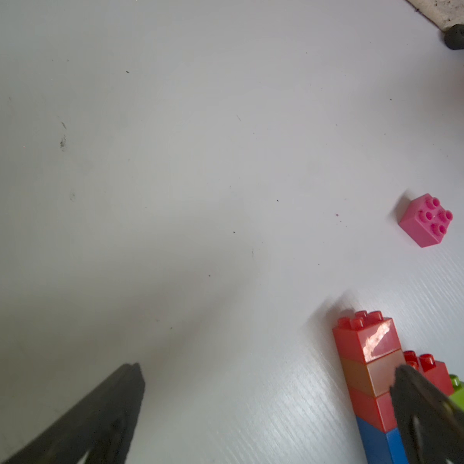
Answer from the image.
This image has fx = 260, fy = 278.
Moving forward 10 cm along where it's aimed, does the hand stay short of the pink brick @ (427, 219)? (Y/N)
Y
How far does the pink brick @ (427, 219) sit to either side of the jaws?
Right: 0.136 m
